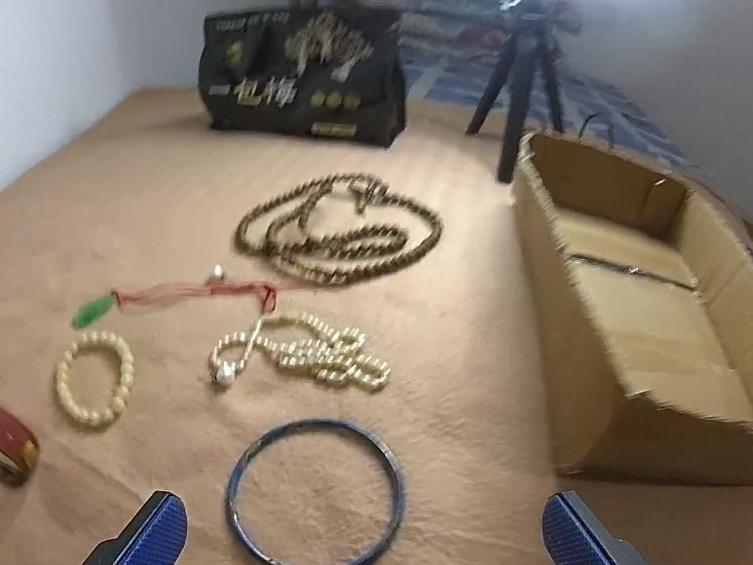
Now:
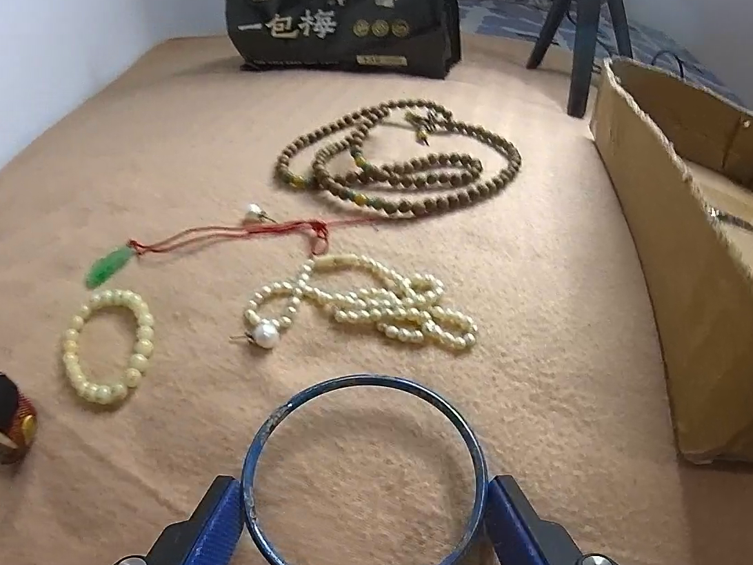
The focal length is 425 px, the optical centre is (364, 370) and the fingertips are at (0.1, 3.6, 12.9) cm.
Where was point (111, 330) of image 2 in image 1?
[97, 365]
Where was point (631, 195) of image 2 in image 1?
[533, 258]
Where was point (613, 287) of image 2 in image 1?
[507, 337]
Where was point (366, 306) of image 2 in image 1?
[302, 355]
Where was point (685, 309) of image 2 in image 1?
[557, 353]
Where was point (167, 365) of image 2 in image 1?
[146, 396]
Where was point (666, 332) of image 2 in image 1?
[549, 372]
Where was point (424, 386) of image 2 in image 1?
[345, 416]
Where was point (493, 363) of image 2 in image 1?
[401, 399]
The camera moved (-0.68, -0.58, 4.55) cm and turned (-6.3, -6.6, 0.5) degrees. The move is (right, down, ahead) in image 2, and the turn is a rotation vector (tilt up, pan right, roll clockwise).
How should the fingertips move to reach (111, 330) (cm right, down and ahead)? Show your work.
In image 1: (97, 365)
Lens distortion: too large to triangulate
Depth ≈ 16.9 cm
Right of the camera ≈ -11.6 cm
Down from the camera ≈ -1.8 cm
From the fingertips = (right, down, depth) - fingertips = (-11.6, -1.8, 16.9) - (0.1, 3.6, 12.9) = (-11.7, -5.4, 4.0) cm
Between the fingers? no
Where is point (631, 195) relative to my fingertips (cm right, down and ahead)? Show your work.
In image 1: (533, 258)
Lens distortion: too large to triangulate
Depth ≈ 16.7 cm
Right of the camera ≈ 13.2 cm
Down from the camera ≈ -8.7 cm
From the fingertips = (right, down, depth) - fingertips = (13.2, -8.7, 16.7) - (0.1, 3.6, 12.9) = (13.1, -12.3, 3.8) cm
Between the fingers? no
